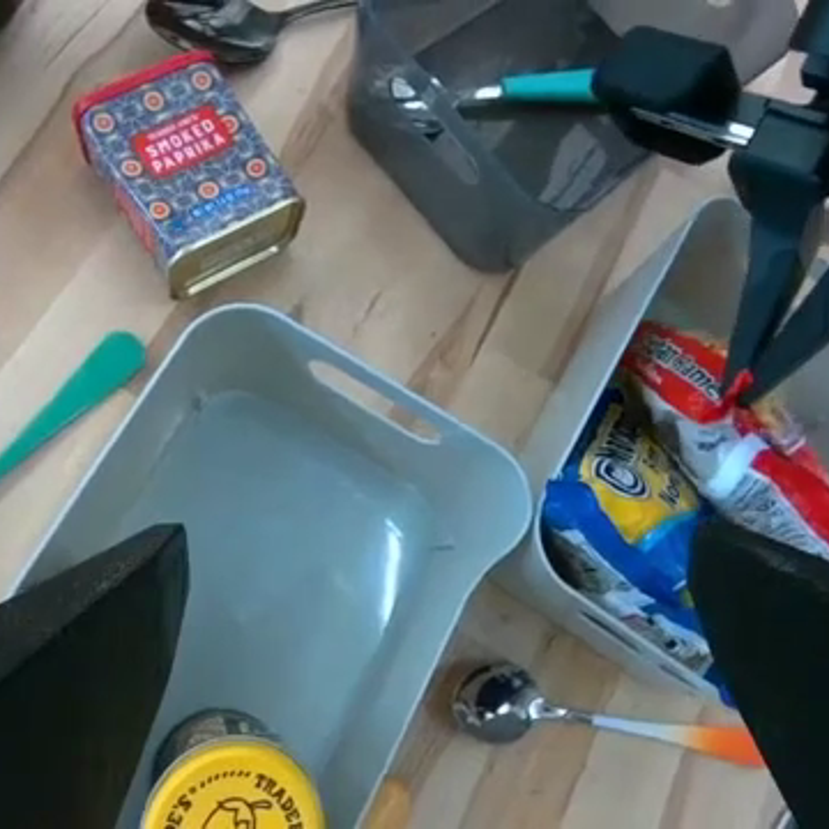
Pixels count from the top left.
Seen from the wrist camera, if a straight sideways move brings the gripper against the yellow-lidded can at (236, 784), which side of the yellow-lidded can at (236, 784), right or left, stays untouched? Left
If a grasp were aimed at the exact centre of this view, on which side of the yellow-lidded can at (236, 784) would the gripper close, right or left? Right
